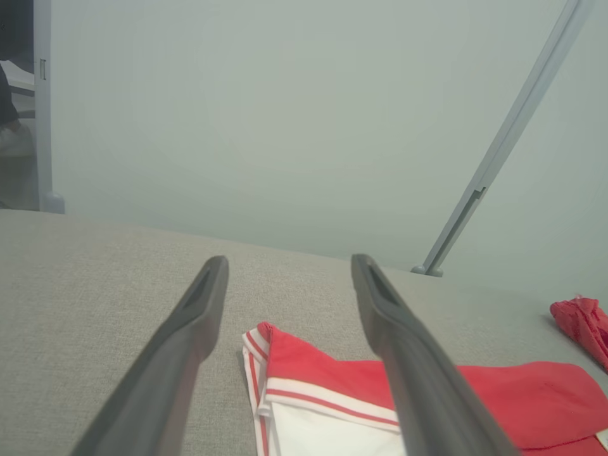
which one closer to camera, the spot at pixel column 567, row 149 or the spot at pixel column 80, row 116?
The spot at pixel column 80, row 116
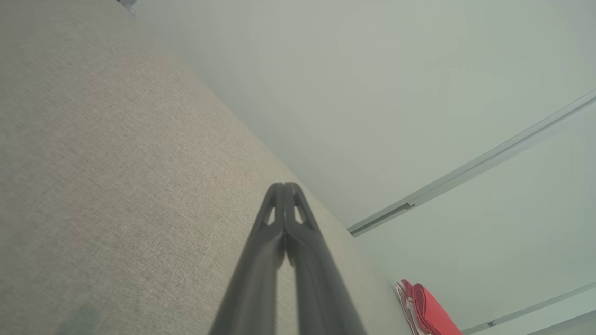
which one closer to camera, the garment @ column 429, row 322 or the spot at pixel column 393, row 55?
The garment @ column 429, row 322
